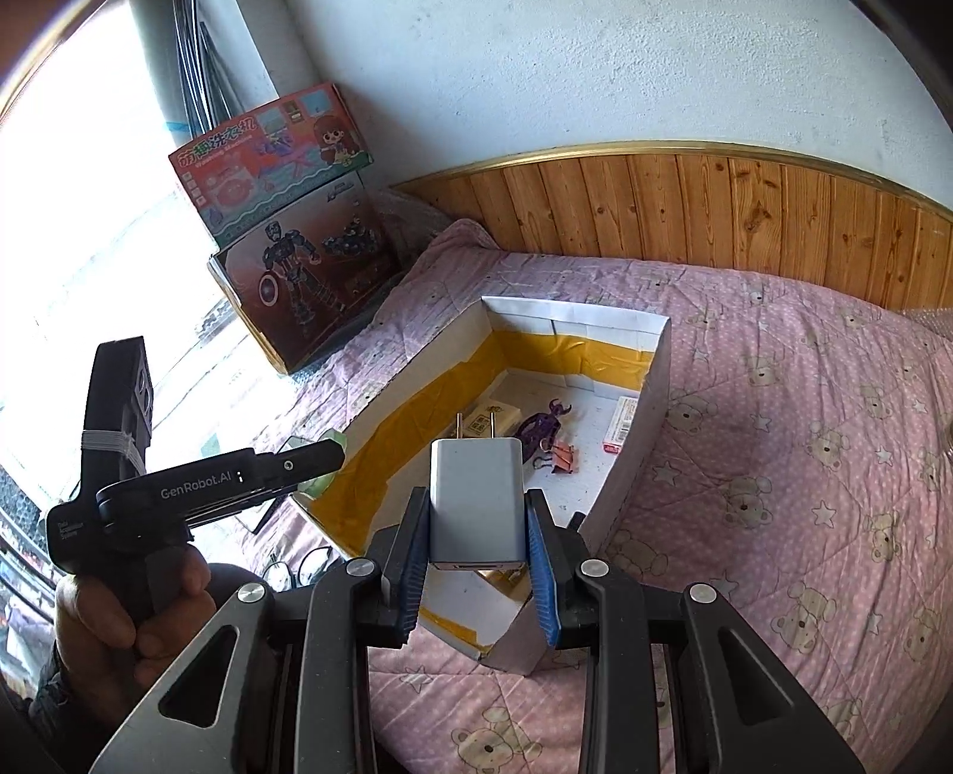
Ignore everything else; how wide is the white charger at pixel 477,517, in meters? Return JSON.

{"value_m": 0.030}

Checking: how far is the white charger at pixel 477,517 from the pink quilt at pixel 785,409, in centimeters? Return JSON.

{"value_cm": 39.5}

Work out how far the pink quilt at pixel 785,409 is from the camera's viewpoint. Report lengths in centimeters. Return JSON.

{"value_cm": 30.0}

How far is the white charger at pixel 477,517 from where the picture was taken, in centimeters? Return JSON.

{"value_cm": 11.0}

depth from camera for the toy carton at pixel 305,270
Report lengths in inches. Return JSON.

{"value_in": 29.3}

